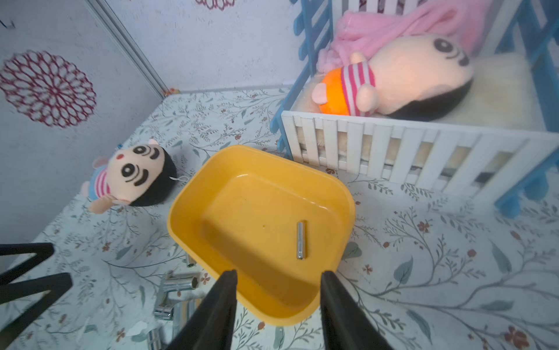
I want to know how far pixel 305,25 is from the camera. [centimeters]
31.0 centimeters.
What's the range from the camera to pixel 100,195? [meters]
0.374 meters.
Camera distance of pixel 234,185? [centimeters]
37.0 centimeters.
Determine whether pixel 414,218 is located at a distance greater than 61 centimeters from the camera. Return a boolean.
False
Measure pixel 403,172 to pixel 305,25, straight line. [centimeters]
25.5 centimeters.
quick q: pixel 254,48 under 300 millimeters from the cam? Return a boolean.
False
